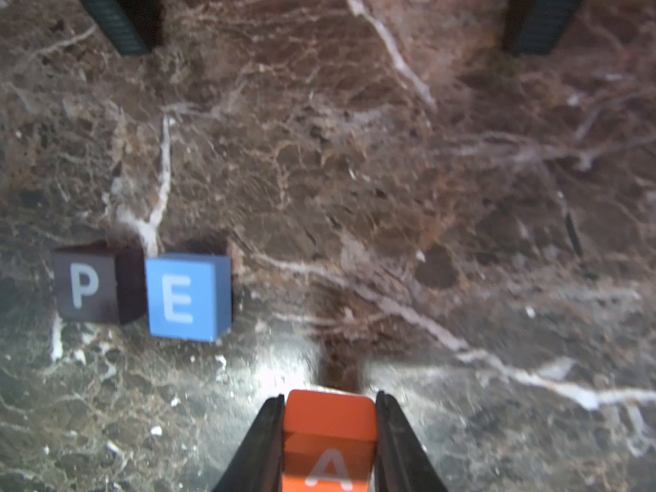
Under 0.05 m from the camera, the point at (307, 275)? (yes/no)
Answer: No
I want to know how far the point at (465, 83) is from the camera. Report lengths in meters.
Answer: 0.100
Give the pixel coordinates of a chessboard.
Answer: No chessboard visible
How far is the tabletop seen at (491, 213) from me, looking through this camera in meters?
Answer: 0.105
